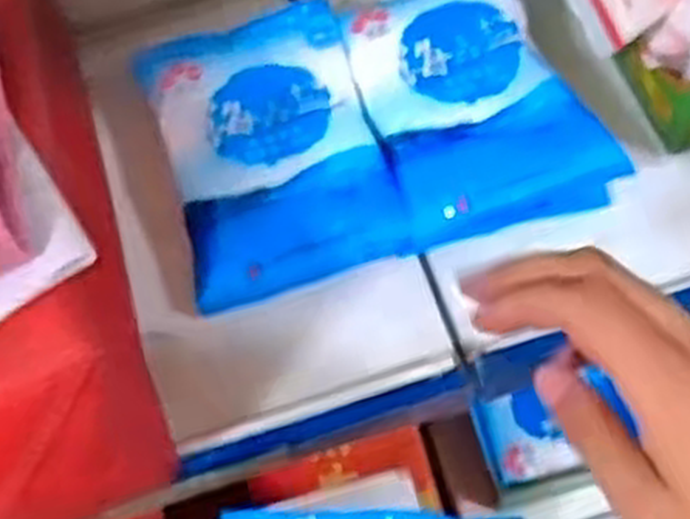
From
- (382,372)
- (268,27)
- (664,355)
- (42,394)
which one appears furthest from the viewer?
(268,27)

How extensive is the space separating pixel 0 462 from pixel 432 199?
0.248m

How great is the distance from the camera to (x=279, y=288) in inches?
22.54

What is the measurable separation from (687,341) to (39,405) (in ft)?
0.786

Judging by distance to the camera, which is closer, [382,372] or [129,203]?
[382,372]

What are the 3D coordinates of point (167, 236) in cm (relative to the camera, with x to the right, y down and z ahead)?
(-9.8, -1.3, 61.7)

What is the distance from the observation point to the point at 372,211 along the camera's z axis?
0.571m

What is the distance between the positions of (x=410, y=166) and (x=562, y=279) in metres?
0.220

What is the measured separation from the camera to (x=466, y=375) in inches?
22.07

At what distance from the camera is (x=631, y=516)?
1.173 feet

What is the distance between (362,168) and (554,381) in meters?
0.217

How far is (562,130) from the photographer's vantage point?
57.0 cm

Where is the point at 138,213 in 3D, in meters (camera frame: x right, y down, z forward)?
(-0.116, -0.026, 0.626)

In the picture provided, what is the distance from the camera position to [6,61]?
49.1 cm

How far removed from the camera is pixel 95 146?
0.637m

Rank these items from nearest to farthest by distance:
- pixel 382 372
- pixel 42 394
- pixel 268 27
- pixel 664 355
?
pixel 664 355
pixel 42 394
pixel 382 372
pixel 268 27

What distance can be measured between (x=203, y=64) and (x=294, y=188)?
0.101m

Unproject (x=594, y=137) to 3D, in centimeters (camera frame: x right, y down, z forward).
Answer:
(13.1, -6.4, 56.7)

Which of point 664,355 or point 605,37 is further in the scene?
point 605,37

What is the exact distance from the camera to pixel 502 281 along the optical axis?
384mm

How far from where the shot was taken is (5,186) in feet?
1.448

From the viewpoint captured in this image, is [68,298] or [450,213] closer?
[68,298]

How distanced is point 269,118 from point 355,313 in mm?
114
